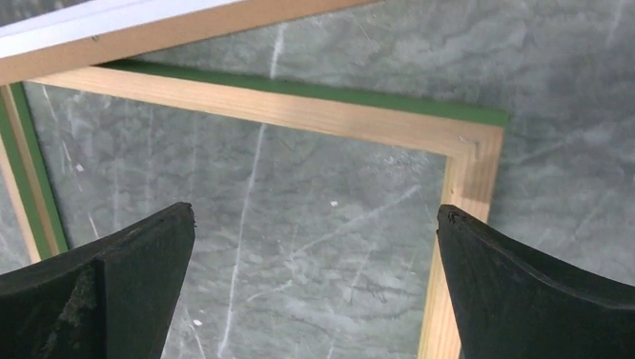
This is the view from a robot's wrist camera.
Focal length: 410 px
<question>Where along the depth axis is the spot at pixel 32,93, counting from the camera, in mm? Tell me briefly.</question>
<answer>Along the camera's viewing axis, the spot at pixel 32,93 is 291 millimetres out.</answer>
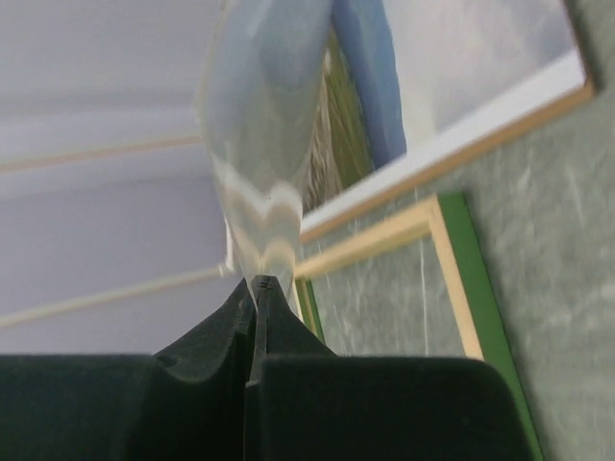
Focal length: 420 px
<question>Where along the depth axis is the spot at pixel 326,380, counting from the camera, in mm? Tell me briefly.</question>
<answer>Along the camera's viewing axis, the spot at pixel 326,380 is 32 millimetres out.</answer>
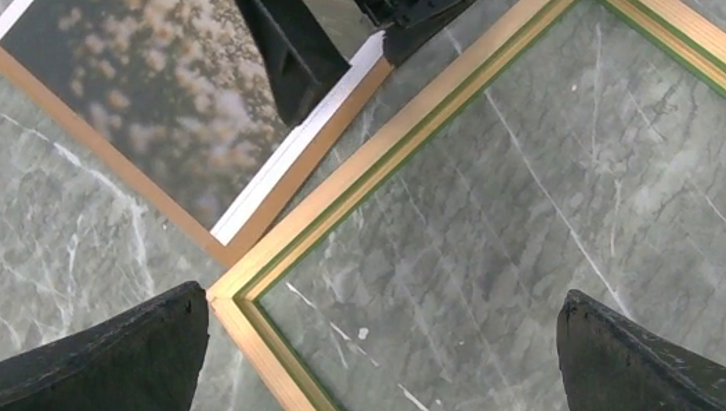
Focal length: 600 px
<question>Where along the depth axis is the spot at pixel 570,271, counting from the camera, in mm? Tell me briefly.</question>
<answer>Along the camera's viewing axis, the spot at pixel 570,271 is 341 millimetres out.</answer>
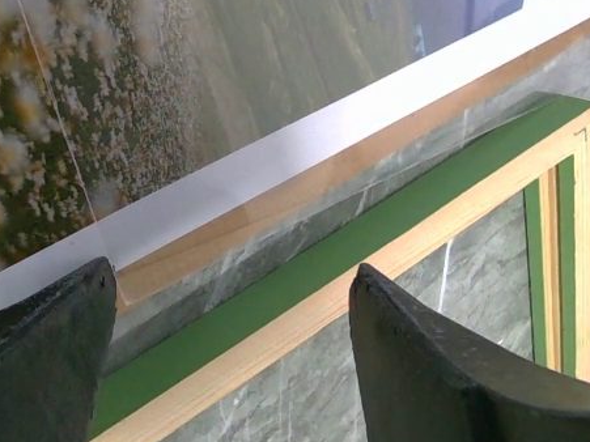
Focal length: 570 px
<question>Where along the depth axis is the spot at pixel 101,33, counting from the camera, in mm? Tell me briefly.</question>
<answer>Along the camera's viewing axis, the spot at pixel 101,33 is 127 millimetres out.</answer>
